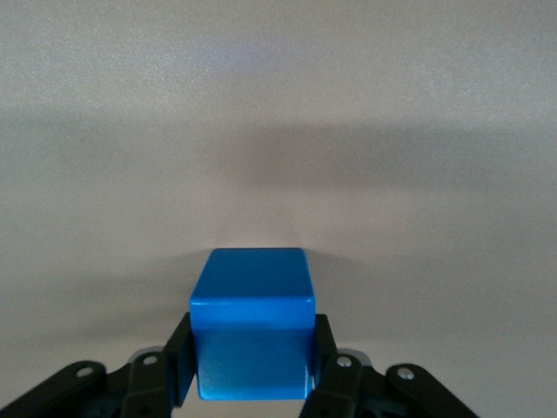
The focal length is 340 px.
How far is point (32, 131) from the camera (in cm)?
15.2
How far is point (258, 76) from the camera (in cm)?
14.9
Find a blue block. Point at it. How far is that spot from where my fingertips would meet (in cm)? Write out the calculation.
Where the fingertips would meet: pixel (258, 333), depth ≈ 16.4 cm
Blue block: pixel (252, 300), depth ≈ 13.1 cm
Ahead = object depth − fingertip depth = 13.1 − 16.4 = -3.3 cm
Right of the fingertips ≈ 0.0 cm
Down from the fingertips ≈ -2.5 cm
Total distance = √(ahead² + right² + down²) = √((-3.3)² + 0.0² + (-2.5)²) = 4.1 cm
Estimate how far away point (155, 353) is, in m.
0.12
